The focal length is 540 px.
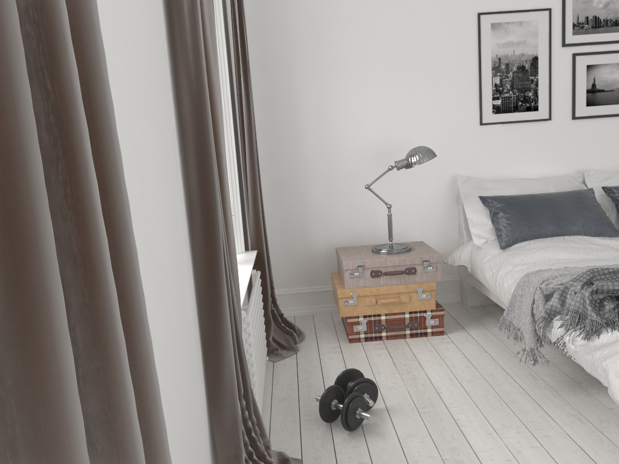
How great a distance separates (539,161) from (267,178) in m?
2.09

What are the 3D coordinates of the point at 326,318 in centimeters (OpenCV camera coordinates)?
(13, 66, 408)

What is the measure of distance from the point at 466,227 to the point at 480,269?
0.60 metres

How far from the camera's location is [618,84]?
159 inches

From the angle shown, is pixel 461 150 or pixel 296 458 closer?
pixel 296 458

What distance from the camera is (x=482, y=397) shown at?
269 cm

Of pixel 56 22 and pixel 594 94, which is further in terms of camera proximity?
pixel 594 94

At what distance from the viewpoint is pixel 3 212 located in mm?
315

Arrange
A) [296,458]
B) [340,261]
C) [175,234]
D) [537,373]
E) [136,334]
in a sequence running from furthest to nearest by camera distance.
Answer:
[340,261], [537,373], [296,458], [175,234], [136,334]

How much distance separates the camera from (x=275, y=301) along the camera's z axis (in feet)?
12.0

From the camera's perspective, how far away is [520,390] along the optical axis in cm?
273

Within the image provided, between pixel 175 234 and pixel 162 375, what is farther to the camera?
pixel 175 234

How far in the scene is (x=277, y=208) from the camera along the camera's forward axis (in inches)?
161

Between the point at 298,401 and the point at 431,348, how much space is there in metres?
0.95

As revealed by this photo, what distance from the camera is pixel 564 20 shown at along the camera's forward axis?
3954 millimetres

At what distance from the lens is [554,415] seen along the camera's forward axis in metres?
2.47

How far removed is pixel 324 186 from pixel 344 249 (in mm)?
538

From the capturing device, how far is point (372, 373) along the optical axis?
306 cm

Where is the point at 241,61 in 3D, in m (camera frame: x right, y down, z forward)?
(-0.42, -1.05, 3.29)

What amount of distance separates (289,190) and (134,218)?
9.84 feet

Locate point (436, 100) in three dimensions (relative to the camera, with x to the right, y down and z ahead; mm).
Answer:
(949, -985, 4016)

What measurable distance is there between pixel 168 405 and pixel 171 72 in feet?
3.10

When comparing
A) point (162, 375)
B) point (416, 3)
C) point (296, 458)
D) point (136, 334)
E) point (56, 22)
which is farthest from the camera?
point (416, 3)
